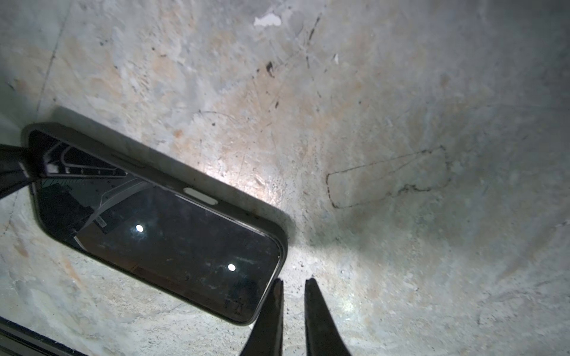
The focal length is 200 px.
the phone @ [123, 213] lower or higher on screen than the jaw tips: Higher
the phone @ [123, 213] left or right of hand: Left
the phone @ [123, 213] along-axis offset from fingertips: 3.5 cm
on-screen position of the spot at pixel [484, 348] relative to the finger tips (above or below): Below
